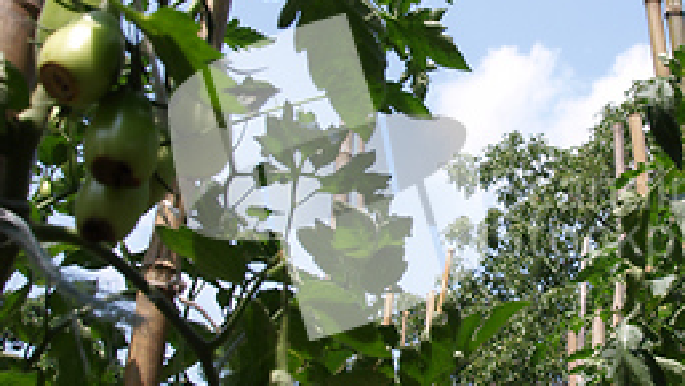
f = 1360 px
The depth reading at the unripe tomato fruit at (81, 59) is 82.5 cm.
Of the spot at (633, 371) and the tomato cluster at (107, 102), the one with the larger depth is the spot at (633, 371).
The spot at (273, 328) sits 94.9 cm from the camera.
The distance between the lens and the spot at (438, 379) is 123.1 cm.
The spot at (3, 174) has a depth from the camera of 86.0 cm.
